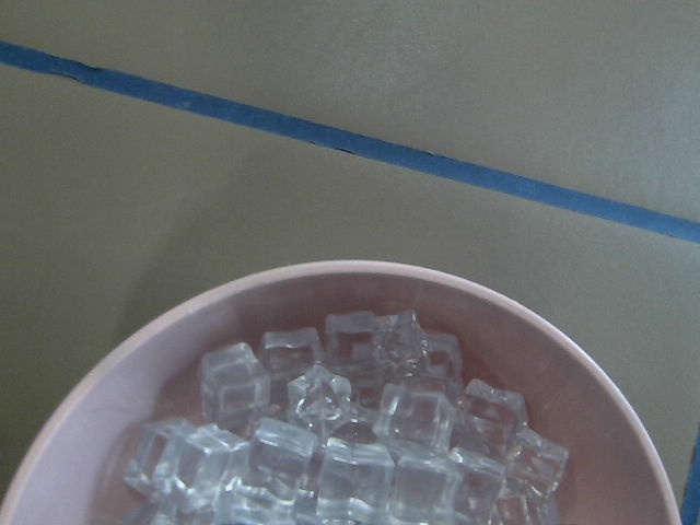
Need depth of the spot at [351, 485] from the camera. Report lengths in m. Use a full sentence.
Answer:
The camera sees the spot at [351, 485] at a depth of 0.182 m.
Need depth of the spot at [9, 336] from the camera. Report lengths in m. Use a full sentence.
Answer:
The camera sees the spot at [9, 336] at a depth of 0.228 m.
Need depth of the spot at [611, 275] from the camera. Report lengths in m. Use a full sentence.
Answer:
The camera sees the spot at [611, 275] at a depth of 0.253 m.
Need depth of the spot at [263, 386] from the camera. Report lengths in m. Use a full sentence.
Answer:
The camera sees the spot at [263, 386] at a depth of 0.194 m.
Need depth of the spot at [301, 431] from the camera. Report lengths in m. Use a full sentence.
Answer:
The camera sees the spot at [301, 431] at a depth of 0.187 m.
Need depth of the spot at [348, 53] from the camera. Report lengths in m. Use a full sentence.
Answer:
The camera sees the spot at [348, 53] at a depth of 0.244 m.
